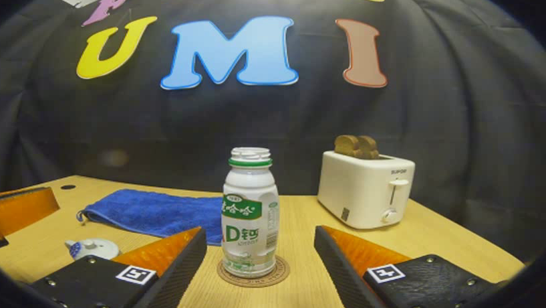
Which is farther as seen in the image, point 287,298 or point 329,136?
point 329,136

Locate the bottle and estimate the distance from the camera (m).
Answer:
(250,212), 0.187 m

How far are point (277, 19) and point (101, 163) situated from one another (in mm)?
781

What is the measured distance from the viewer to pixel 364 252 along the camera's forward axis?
0.098 meters

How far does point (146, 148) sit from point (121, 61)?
1.161ft

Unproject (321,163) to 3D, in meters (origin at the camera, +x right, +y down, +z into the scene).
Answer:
(0.131, 0.028, 0.529)

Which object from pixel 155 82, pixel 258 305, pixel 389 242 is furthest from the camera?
pixel 155 82

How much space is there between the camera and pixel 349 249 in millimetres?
106

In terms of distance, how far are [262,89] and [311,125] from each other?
6.26 inches

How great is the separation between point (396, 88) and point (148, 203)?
29.32 inches

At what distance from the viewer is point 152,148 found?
0.500 meters

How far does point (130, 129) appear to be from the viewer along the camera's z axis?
0.486 m

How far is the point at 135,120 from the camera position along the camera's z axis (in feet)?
1.571

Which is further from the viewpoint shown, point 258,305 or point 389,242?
point 389,242

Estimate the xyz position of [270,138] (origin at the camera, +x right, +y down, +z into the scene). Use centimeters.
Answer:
(-0.5, -4.4, 50.6)

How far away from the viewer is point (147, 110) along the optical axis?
0.473 metres

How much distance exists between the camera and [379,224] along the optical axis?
33.8cm

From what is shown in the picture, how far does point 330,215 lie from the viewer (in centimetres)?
42.9
